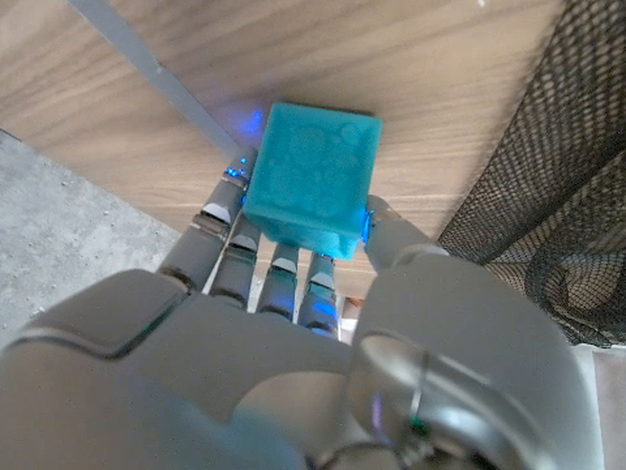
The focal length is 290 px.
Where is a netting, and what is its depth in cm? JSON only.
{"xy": [578, 217], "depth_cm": 16.9}
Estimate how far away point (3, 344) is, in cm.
27.3
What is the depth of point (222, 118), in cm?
17.3
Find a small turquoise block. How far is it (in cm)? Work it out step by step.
Pixel: (317, 154)
Edge pixels: (256, 163), (367, 191)
Size in pixels = √((367 - 256)² + (191 - 163)²) = 114 px
True size ≈ 4.9 cm
Distance from the camera = focal length × true size / size in pixels = 290 × 4.9 / 114 = 12.5 cm
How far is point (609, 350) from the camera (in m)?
0.371
